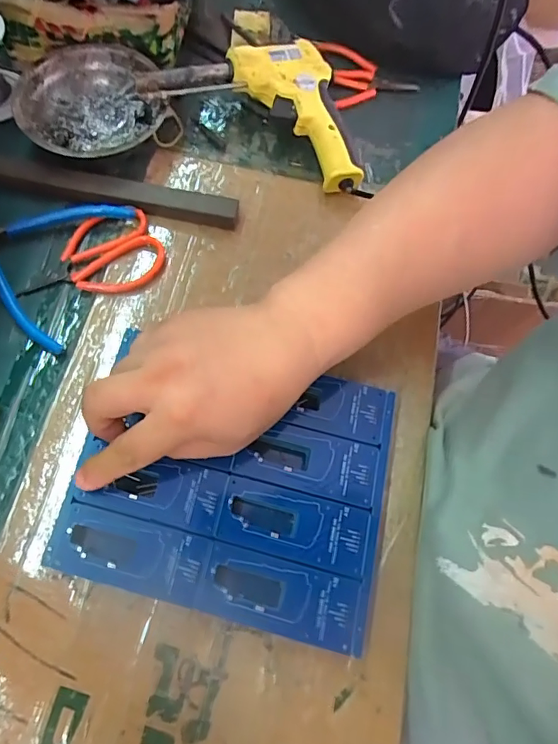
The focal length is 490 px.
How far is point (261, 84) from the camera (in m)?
0.406
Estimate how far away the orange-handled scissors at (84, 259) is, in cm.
39.5
